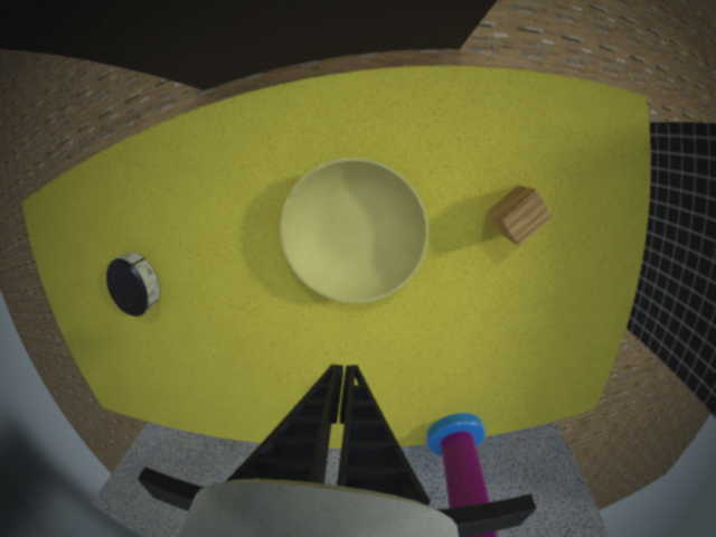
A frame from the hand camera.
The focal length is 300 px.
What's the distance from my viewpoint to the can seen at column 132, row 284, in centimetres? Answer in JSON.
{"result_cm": 30.6}

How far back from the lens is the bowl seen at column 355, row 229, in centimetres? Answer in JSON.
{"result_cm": 29.6}

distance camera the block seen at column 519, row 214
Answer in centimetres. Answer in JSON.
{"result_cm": 24.1}

